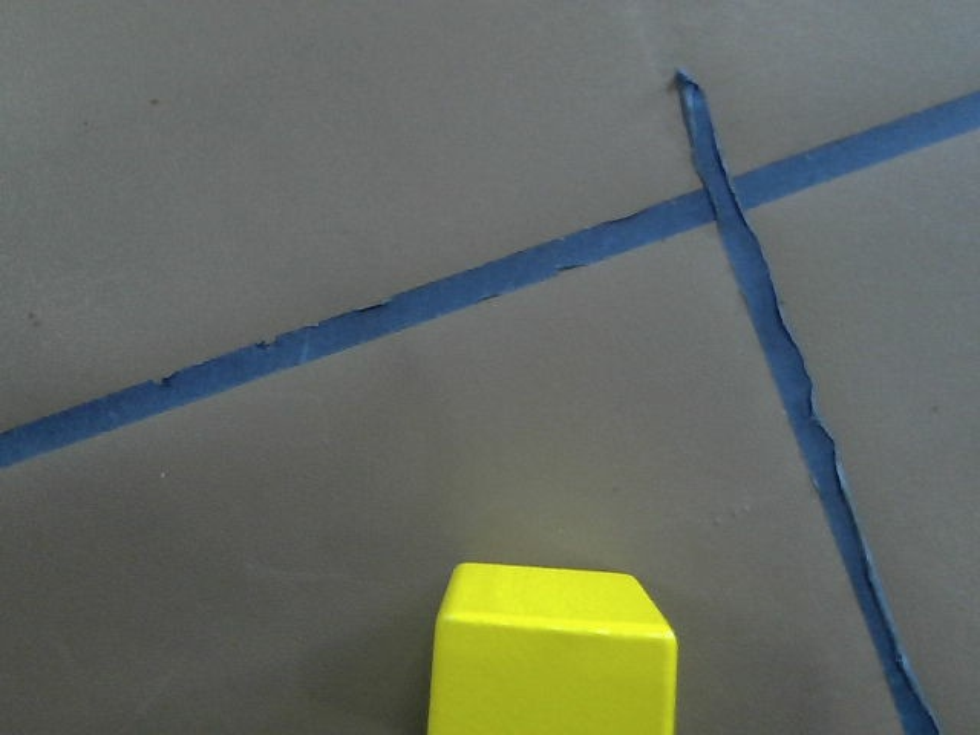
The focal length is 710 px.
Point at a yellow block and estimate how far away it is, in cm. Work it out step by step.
Location: (545, 651)
Edges: (435, 649), (676, 649)
Apparent size = 676 - 435 = 241 px
True size ≈ 4.8 cm
Depth = focal length * true size / apparent size = 710 * 4.8 / 241 = 14.1 cm
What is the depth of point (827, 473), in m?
0.19
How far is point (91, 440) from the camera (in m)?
0.20
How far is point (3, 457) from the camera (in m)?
0.20
